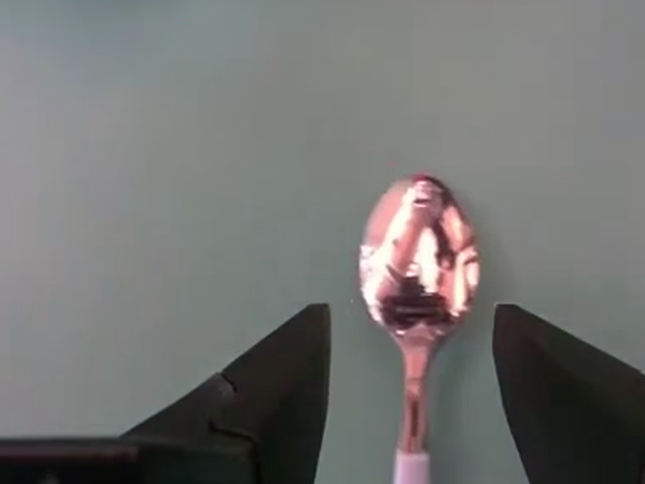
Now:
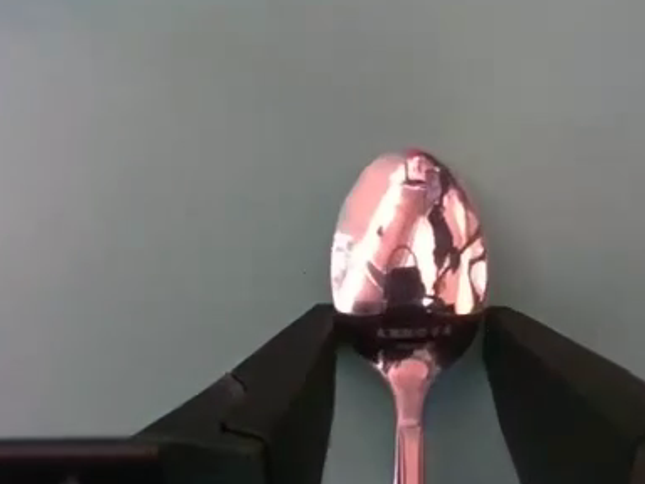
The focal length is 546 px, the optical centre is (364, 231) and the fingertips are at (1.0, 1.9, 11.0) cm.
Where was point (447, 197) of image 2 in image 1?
[446, 212]
